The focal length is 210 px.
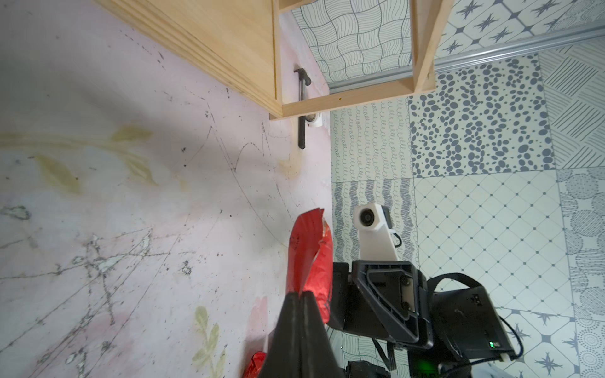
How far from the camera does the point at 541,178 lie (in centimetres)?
57.5

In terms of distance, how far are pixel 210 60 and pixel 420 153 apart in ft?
2.29

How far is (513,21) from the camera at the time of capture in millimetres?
544

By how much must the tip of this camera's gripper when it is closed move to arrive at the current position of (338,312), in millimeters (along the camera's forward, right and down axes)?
(130, 42, 77)

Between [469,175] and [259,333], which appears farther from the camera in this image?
[469,175]

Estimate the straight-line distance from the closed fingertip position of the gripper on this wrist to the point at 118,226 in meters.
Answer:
0.13

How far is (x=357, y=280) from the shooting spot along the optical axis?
173mm

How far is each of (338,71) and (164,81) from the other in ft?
2.19

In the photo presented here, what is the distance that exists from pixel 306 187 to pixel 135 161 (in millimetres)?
369

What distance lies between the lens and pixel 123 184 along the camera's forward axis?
147 millimetres

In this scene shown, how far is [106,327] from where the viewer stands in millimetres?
134

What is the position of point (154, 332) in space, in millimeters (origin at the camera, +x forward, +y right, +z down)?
(162, -110, 106)

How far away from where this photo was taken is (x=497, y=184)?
0.61 meters

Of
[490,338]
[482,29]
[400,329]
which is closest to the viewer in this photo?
[400,329]

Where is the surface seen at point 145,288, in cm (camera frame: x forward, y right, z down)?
(15.7, -11.3, 7.2)

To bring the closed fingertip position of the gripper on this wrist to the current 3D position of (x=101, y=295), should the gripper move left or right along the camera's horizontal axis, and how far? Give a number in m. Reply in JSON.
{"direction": "left", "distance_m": 0.124}

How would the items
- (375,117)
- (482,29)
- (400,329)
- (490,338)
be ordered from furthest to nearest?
1. (375,117)
2. (482,29)
3. (490,338)
4. (400,329)

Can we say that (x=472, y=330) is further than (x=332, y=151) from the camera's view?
No

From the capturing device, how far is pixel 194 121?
8.07 inches

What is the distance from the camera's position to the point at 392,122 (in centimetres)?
74.5

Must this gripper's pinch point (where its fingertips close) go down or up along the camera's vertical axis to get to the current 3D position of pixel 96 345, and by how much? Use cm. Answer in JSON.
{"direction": "down", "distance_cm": 4.2}

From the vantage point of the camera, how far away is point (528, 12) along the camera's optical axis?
1.694ft

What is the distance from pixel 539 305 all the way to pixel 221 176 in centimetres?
85.0

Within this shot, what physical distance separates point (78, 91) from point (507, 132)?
34.99 inches

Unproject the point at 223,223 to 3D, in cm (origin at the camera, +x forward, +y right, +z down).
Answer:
(23.6, -8.4, 4.1)

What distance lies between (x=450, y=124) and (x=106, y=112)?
821 millimetres

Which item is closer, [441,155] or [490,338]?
[490,338]
